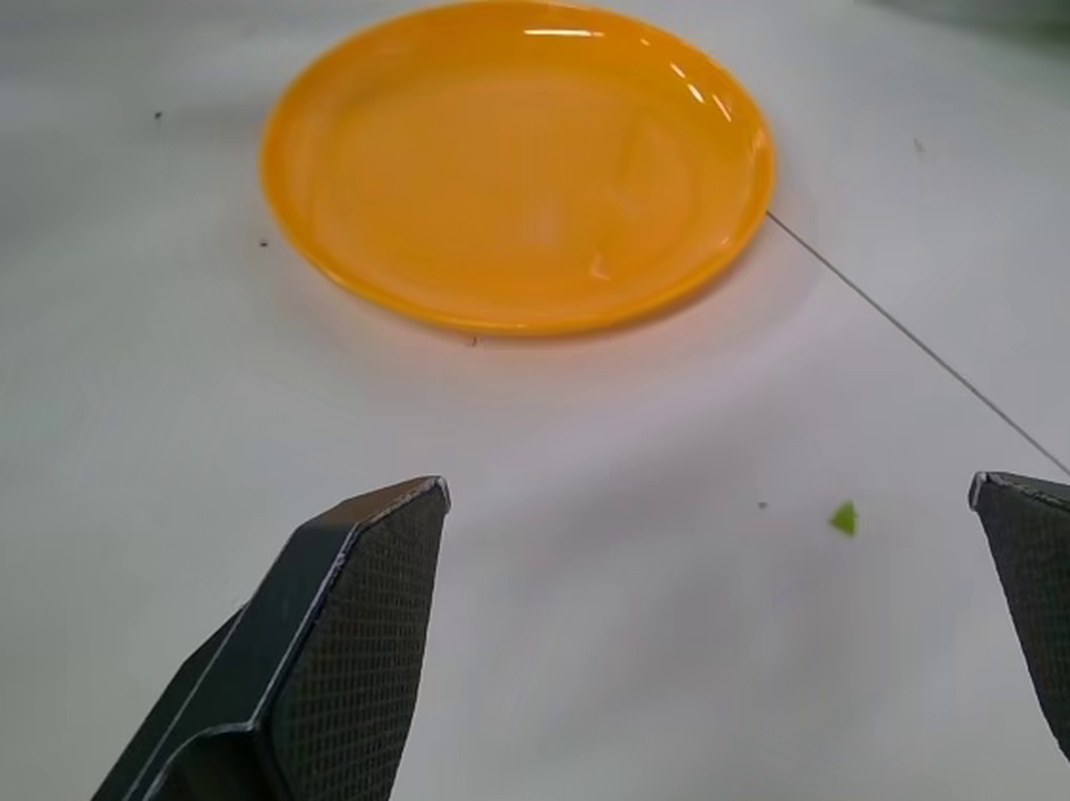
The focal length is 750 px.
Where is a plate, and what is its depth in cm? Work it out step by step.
Location: (501, 166)
Opposite edges: (261, 167), (773, 167)
Size in the image = 773 - 261 = 512 px
Real size ≈ 21.3 cm
Depth = focal length * real size / size in the image = 750 * 21.3 / 512 = 31.2 cm
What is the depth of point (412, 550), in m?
0.09
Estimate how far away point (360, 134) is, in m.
0.33
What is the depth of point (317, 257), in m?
0.27
